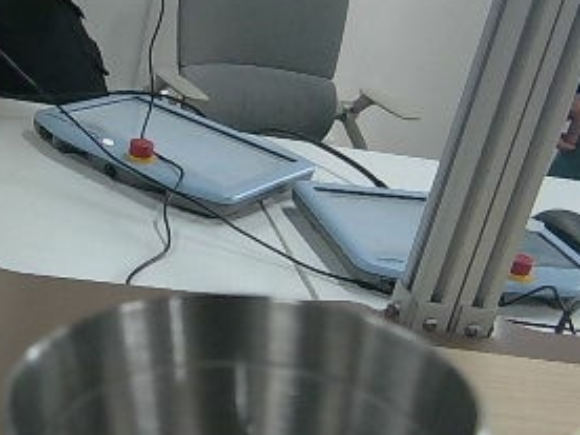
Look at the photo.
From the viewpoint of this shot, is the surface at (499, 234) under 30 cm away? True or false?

False

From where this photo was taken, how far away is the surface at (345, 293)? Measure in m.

Roughly 0.985 m.

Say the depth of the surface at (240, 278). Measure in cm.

It's 95.3 cm away.

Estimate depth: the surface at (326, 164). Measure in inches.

Roughly 50.8 in from the viewpoint.

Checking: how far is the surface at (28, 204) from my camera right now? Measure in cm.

Maybe 97.7 cm.

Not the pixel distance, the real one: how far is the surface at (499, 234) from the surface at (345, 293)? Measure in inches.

I'd say 12.6 in.

